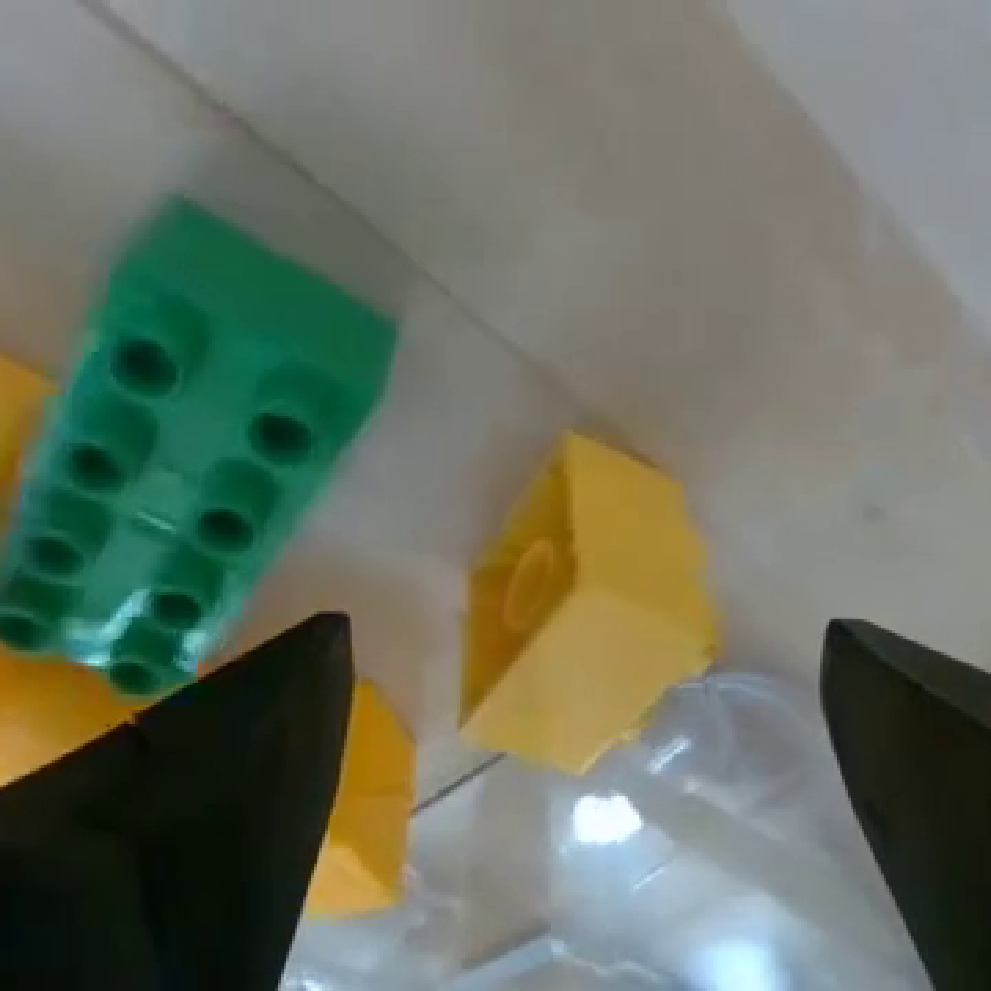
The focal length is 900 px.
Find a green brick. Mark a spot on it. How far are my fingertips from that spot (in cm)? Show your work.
Where the fingertips would meet: at (595, 650), depth ≈ 10.9 cm
Green brick: at (177, 439), depth ≈ 10.5 cm
Ahead = object depth - fingertip depth = 10.5 - 10.9 = -0.4 cm
Right of the fingertips ≈ -4.9 cm
Down from the fingertips ≈ -2.5 cm
Total distance = √(ahead² + right² + down²) = √((-0.4)² + (-4.9)² + (-2.5)²) = 5.5 cm
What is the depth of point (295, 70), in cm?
9.8
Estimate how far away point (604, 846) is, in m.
0.189
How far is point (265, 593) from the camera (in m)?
0.147
